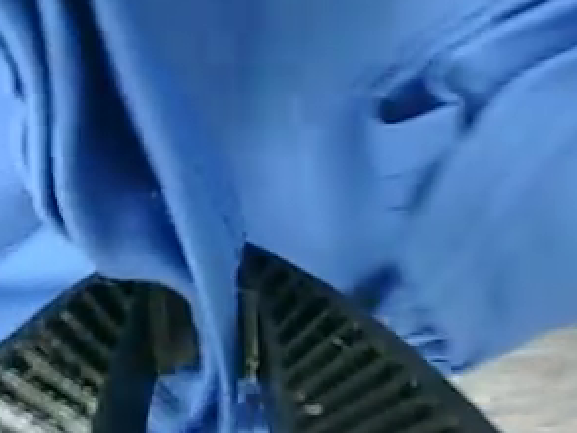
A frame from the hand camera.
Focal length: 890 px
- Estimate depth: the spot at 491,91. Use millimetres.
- About 162 mm.
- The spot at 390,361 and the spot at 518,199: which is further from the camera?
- The spot at 518,199.
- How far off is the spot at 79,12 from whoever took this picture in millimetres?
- About 103 mm.
